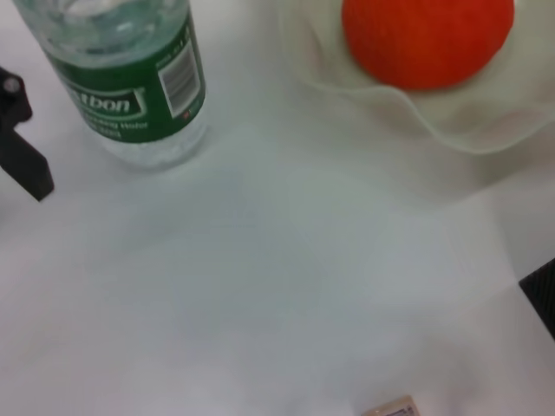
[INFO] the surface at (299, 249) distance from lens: 24.6 cm.
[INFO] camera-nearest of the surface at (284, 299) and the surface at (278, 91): The surface at (284, 299).
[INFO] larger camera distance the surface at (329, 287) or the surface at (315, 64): The surface at (315, 64).
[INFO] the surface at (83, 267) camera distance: 24.0 cm.
